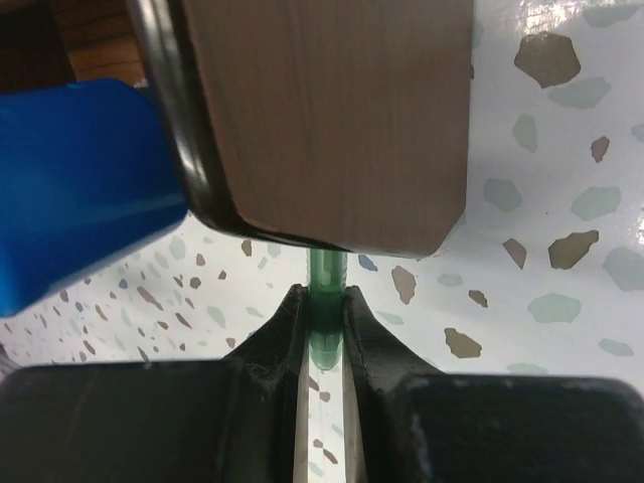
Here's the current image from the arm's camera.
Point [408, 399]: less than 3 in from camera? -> Yep
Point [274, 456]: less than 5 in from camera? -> Yep
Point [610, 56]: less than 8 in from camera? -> Yep
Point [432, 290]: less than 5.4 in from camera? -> Nope
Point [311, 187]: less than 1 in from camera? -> Nope
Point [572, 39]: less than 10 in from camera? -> Yep
